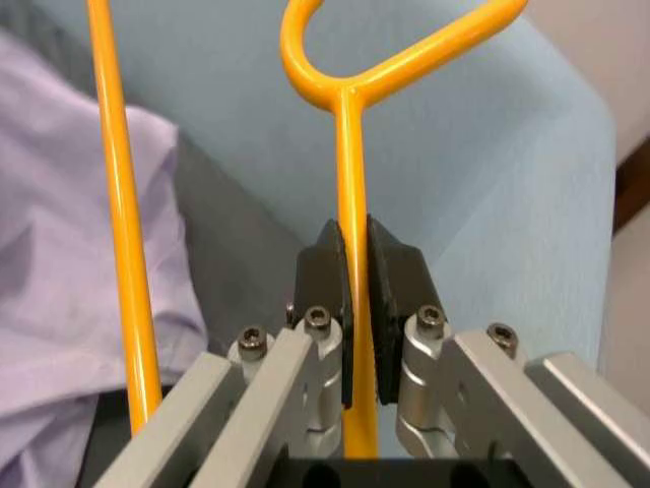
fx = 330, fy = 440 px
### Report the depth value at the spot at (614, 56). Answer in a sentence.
The distance between the lens and the spot at (614, 56) is 45.5 cm.

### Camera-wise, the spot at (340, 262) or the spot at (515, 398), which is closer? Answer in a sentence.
Checking the spot at (340, 262) against the spot at (515, 398), the one with less depth is the spot at (515, 398).

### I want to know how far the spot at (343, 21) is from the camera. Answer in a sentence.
The spot at (343, 21) appears at a camera distance of 44.0 cm.

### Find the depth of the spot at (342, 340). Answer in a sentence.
The spot at (342, 340) lies at roughly 9.4 cm from the camera.

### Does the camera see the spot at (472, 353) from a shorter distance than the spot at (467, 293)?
yep

